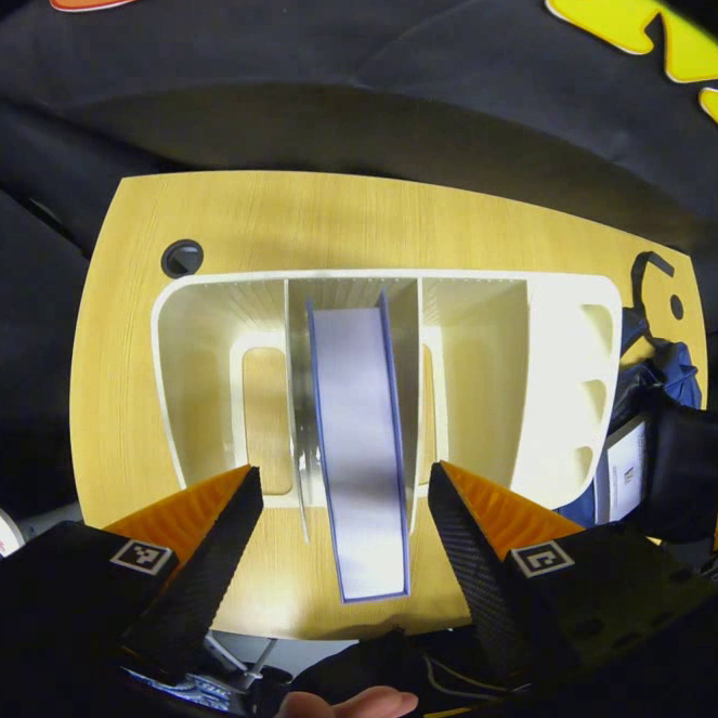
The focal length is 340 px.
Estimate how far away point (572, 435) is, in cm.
23.1
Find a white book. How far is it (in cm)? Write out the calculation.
Location: (352, 348)
Edge pixels: (322, 453), (400, 444)
Apparent span = sqrt((400 - 322)^2 + (453 - 444)^2) = 79 px
Actual span ≈ 3.1 cm
Depth = focal length * actual span / apparent span = 340 * 3.1 / 79 = 13.3 cm
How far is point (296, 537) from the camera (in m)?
0.333
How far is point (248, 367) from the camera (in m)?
0.360
